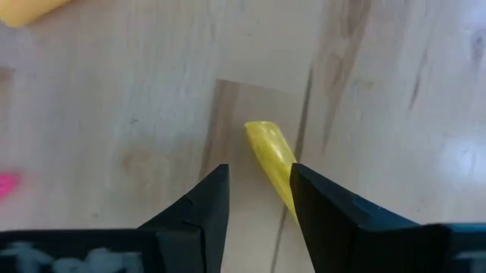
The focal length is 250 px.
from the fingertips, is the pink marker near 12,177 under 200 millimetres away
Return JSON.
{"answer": true}
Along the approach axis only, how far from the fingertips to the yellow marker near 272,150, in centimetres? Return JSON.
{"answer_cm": 1.0}
